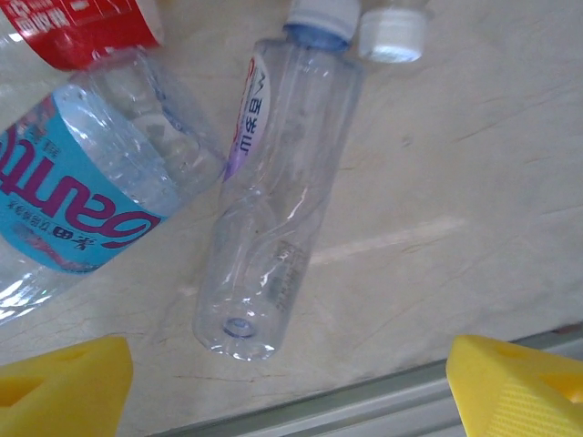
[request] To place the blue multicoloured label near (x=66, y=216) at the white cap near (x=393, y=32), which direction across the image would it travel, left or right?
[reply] right
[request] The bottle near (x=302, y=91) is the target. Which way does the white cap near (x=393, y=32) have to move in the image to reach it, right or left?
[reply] left
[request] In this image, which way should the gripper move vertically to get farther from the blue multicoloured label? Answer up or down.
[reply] down
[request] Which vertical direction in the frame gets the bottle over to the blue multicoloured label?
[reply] down
